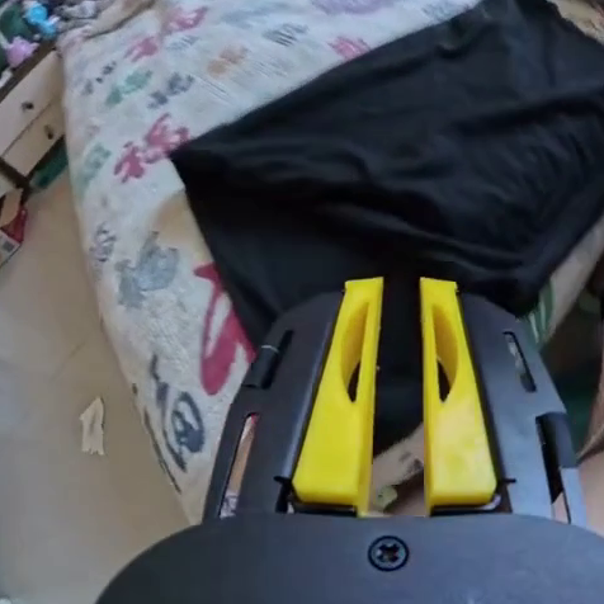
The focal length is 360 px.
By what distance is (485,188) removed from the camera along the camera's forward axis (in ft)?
0.882

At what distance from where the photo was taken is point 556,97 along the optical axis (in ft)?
0.885

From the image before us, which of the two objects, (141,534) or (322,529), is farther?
(141,534)

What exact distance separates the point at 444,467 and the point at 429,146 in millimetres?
310

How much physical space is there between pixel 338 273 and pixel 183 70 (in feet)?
1.627

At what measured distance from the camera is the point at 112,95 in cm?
58.6

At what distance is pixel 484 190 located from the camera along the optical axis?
0.881 ft

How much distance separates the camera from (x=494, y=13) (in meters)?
0.346

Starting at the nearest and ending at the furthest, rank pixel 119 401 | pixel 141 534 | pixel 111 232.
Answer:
pixel 111 232, pixel 141 534, pixel 119 401

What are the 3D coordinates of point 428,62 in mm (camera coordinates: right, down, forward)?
(136, -286, 344)

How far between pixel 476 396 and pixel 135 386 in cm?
33.2

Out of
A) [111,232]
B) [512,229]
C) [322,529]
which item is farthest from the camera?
[111,232]

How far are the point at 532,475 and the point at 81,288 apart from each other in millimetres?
1356

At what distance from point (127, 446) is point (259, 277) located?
839 mm

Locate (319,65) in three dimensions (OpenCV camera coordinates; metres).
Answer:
(0.007, -0.302, 0.400)

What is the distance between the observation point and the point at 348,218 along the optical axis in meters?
0.288

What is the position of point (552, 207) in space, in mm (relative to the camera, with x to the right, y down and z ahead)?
(226, -86, 261)

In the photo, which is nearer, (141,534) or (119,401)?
(141,534)

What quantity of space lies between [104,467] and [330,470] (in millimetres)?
1080

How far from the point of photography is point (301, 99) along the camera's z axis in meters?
0.364

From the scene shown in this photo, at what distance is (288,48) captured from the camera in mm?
434

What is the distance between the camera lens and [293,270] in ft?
0.937
